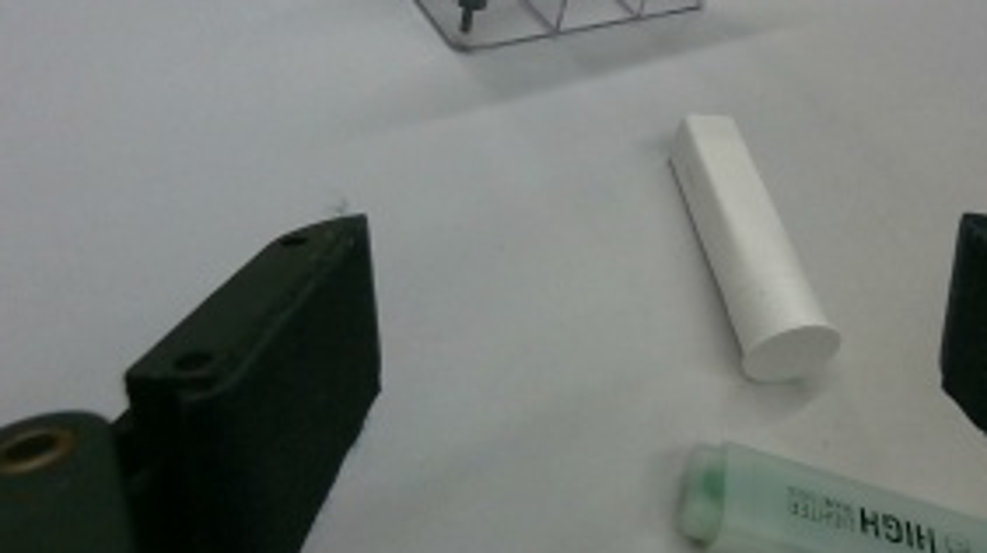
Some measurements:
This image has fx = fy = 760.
Is the tube more than 0.051 metres in width? (yes/no) No.
